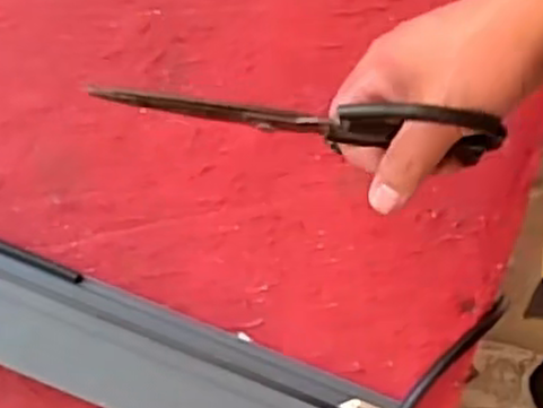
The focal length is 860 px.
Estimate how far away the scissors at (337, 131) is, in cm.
47.6
